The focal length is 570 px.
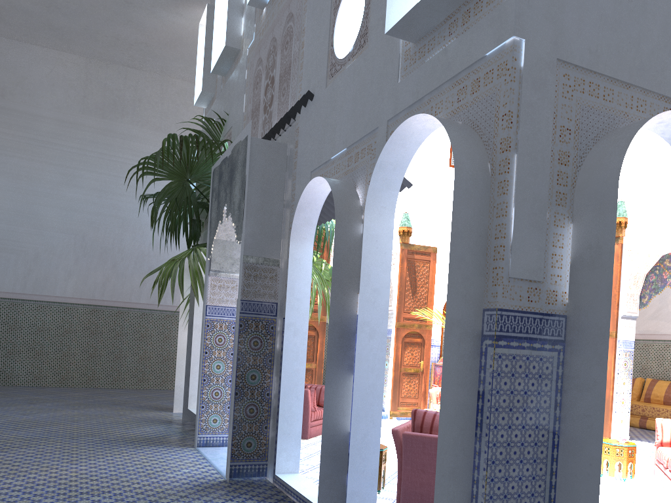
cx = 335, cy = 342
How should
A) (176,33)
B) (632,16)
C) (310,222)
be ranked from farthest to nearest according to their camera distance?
(176,33) > (310,222) > (632,16)

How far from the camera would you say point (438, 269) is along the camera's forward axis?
8492 mm

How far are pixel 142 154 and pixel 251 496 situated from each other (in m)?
7.61

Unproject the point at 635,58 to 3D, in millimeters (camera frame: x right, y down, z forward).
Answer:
(1097, -1036, 2096)

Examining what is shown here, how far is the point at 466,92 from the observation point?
6.88 ft

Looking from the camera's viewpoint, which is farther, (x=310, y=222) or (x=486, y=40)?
(x=310, y=222)

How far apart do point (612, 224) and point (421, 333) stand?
6427 millimetres

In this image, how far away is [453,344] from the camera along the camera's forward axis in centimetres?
189

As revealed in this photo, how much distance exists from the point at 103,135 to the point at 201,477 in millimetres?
7283

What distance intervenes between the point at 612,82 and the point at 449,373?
1218mm

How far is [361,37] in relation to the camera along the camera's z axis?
296 cm

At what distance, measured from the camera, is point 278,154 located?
393 centimetres

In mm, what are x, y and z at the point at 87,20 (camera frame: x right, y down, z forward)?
(-3420, -4435, 7914)

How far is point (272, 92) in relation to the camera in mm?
4368

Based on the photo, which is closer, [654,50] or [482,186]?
[482,186]

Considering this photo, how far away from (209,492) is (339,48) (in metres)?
6.54

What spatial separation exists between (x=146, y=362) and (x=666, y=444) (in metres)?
7.51

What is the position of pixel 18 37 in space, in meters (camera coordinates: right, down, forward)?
(-4.70, -4.52, 8.49)

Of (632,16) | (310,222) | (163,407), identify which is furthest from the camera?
(163,407)

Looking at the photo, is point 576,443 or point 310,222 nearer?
point 576,443

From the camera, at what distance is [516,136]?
74.3 inches

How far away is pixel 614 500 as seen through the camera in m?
4.33

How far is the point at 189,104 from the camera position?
9662mm
